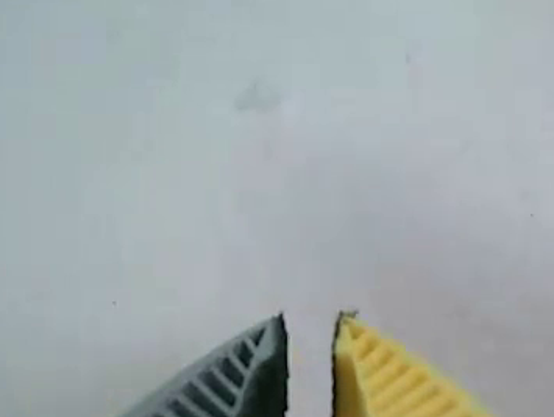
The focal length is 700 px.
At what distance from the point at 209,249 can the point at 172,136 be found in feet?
0.196

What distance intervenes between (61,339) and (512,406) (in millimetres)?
135

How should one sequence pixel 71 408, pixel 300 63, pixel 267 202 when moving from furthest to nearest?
pixel 300 63 > pixel 267 202 > pixel 71 408

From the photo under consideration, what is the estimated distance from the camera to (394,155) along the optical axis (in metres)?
0.257

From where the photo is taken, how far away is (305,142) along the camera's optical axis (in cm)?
26.7

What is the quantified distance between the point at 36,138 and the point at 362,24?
146 millimetres

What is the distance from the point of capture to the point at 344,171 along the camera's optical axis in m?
0.255

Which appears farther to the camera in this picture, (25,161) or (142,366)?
(25,161)

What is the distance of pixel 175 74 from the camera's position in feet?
0.996

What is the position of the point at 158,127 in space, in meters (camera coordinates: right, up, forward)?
(-0.047, 0.032, 0.283)

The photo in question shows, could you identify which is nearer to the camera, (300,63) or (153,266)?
(153,266)

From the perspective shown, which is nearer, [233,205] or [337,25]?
[233,205]

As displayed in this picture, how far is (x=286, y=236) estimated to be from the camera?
0.239m

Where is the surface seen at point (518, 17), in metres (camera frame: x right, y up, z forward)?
(0.106, 0.084, 0.302)

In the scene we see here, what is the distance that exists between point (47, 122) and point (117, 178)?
0.048 m

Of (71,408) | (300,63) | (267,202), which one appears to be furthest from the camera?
(300,63)

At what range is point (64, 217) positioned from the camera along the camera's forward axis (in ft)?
0.844

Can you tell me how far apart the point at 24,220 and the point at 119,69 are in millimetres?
86

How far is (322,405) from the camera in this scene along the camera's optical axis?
0.650 feet

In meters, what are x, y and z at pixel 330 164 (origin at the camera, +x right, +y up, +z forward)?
(0.020, 0.016, 0.258)

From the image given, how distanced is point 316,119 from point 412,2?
0.289 ft

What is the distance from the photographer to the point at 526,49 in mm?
287

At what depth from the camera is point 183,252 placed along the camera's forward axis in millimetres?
240
